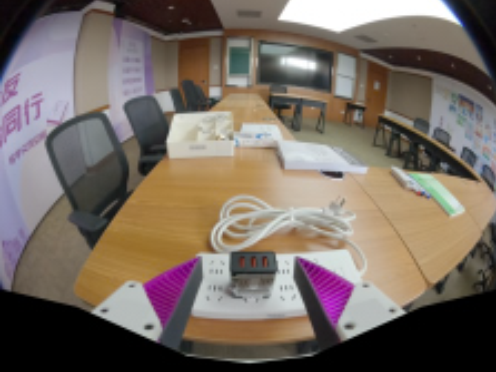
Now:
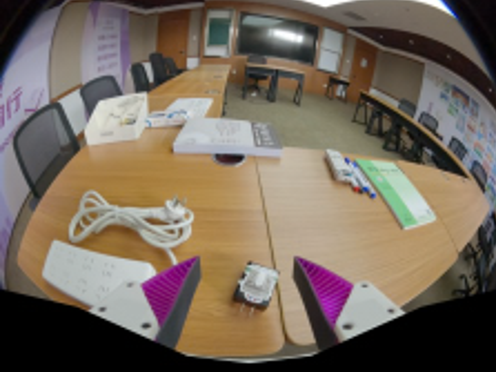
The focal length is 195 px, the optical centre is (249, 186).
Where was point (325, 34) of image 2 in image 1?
[339, 60]
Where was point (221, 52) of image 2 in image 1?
[242, 81]
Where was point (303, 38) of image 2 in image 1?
[319, 66]
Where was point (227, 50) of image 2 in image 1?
[249, 79]
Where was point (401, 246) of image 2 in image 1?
[451, 226]
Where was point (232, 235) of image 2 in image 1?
[371, 226]
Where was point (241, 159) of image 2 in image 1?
[341, 175]
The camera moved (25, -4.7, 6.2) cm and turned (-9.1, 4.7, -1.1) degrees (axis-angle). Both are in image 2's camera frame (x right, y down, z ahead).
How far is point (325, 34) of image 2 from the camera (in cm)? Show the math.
Same point in image 1: (339, 60)
Lens distortion: too large to triangulate
Depth ≈ 392.7 cm
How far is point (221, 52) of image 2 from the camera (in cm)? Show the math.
Same point in image 1: (242, 81)
Lens distortion: too large to triangulate
Depth ≈ 427.0 cm
